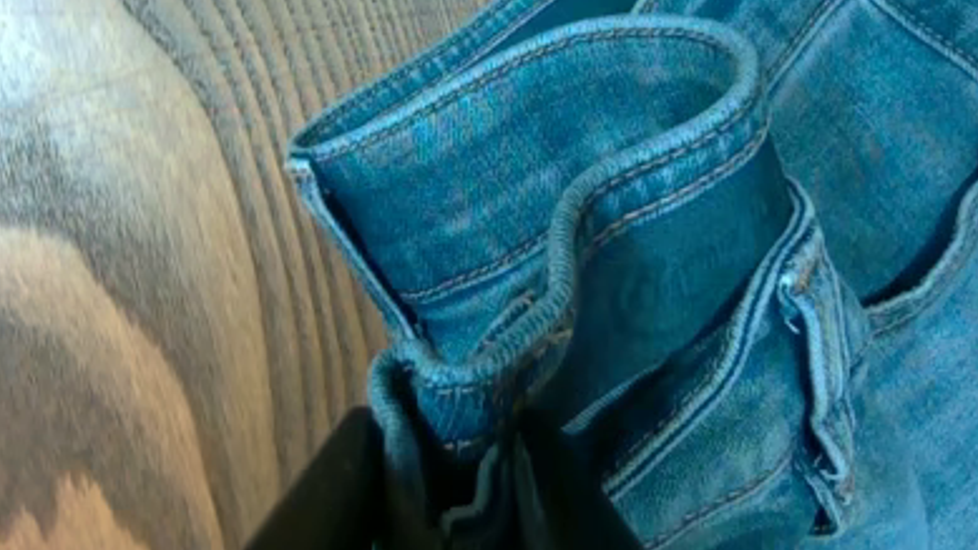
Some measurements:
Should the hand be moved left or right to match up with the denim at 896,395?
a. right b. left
a
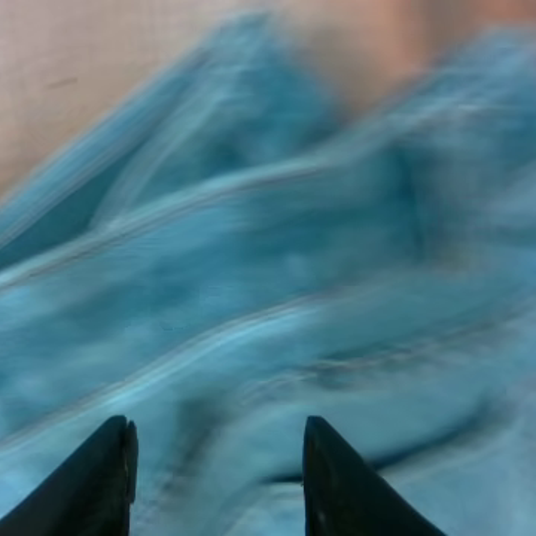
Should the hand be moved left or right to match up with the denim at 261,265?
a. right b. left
a
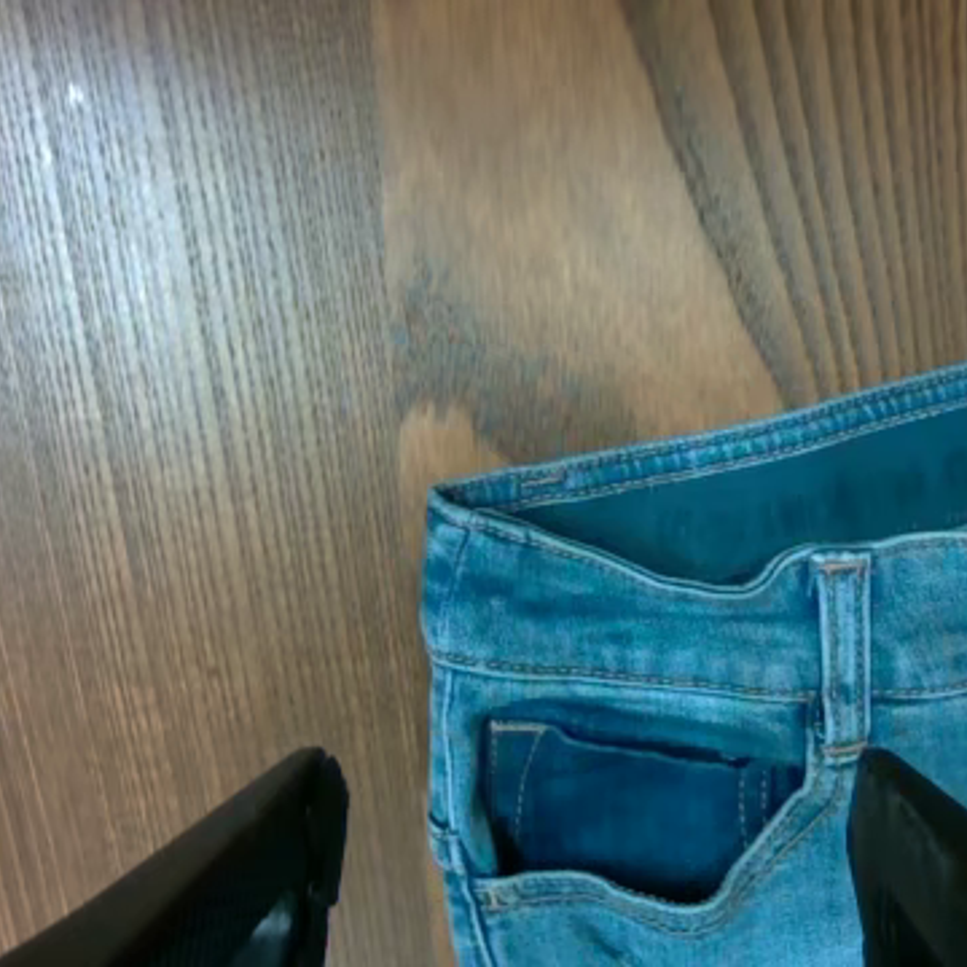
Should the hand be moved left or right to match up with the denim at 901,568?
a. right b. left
a
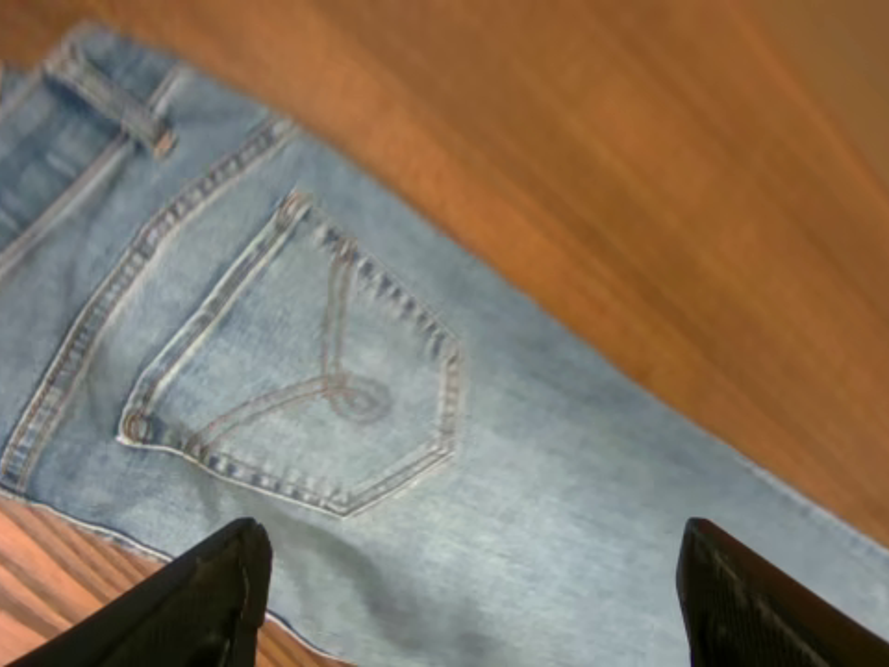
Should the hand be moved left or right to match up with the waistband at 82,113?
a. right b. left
b
